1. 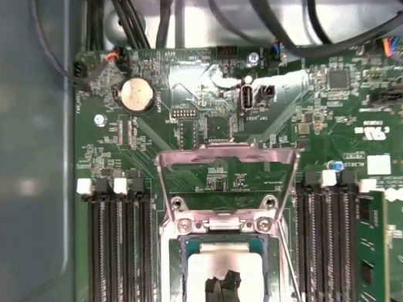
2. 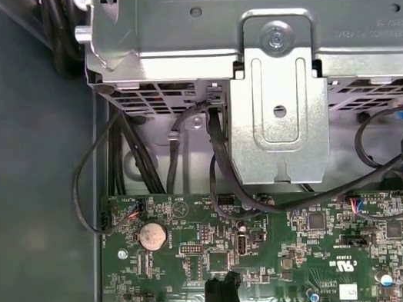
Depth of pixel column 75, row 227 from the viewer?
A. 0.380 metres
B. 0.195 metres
B
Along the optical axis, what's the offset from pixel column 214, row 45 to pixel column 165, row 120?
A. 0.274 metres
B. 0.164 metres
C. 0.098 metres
C
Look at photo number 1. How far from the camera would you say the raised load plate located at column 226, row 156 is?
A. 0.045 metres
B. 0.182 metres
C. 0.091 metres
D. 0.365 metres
B
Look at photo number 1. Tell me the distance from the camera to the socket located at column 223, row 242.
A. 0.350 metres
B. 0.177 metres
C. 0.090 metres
B
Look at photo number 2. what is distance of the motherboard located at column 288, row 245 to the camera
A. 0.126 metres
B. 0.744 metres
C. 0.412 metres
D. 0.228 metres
D
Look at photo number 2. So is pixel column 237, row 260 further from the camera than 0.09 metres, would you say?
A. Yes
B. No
A
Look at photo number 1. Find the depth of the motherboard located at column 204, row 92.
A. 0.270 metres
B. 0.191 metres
B
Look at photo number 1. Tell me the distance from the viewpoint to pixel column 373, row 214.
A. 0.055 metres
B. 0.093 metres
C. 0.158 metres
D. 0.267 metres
C
